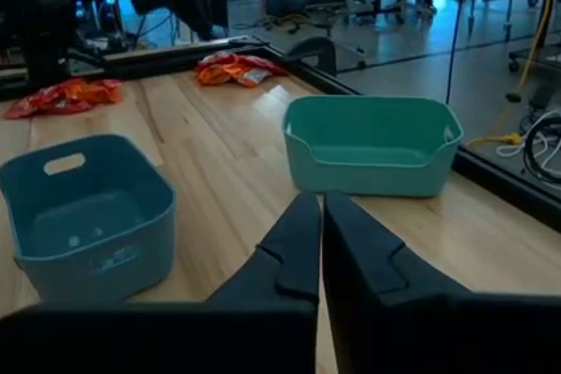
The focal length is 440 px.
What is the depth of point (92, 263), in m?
0.26
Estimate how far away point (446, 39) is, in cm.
375.6
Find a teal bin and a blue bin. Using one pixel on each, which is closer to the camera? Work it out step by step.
Teal bin: pixel (371, 144), depth ~ 45.8 cm
Blue bin: pixel (92, 211), depth ~ 38.0 cm
Compare the depths: 38.0 < 45.8
Answer: blue bin
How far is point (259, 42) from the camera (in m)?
0.83
